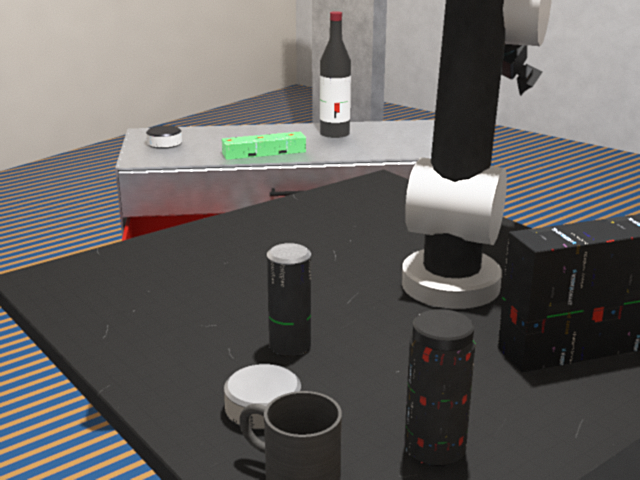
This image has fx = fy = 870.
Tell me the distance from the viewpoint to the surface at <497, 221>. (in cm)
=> 119.2 centimeters.
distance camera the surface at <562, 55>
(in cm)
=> 398.2 centimeters.
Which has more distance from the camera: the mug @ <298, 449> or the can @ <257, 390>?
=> The can.
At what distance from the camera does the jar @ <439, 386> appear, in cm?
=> 84.5 centimeters.
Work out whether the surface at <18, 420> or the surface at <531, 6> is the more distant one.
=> The surface at <18, 420>.
